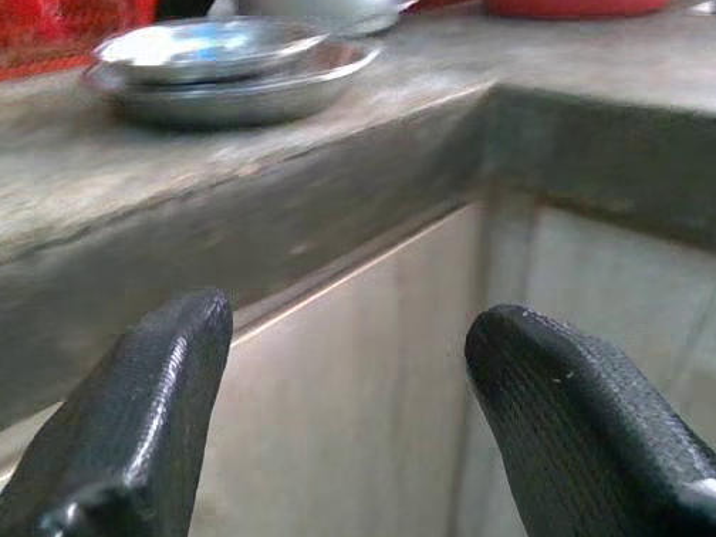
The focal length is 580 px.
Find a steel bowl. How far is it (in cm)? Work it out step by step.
Pixel: (314, 81)
Opposite edges: (111, 103), (354, 76)
Size in pixels = sqrt((354 - 111)^2 + (103 - 76)^2) = 244 px
Physical size ≈ 14.7 cm
Depth = focal length * physical size / size in pixels = 580 * 14.7 / 244 = 34.9 cm
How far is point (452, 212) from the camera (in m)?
0.433
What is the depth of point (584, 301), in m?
0.450
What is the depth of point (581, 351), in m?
0.076
